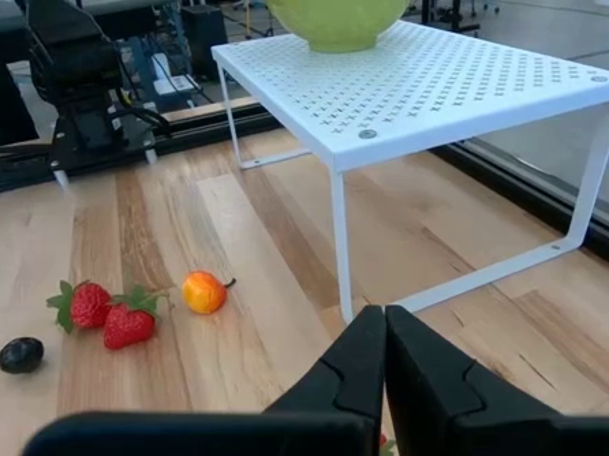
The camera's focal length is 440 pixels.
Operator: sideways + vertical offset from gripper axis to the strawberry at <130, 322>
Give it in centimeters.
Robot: 15.8 centimetres to the left; 10.0 centimetres down.
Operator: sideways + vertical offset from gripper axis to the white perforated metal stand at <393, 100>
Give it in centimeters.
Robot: 2.1 centimetres to the right; 4.4 centimetres up.
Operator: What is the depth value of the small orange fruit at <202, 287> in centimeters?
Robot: 32.7 centimetres.
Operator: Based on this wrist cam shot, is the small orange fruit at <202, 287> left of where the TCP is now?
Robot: Yes.
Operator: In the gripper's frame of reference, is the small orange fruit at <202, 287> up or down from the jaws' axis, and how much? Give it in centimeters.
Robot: 8.8 centimetres down.
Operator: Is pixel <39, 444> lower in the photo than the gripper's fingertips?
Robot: Yes.
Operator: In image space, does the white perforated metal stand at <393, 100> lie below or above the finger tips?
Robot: Above.
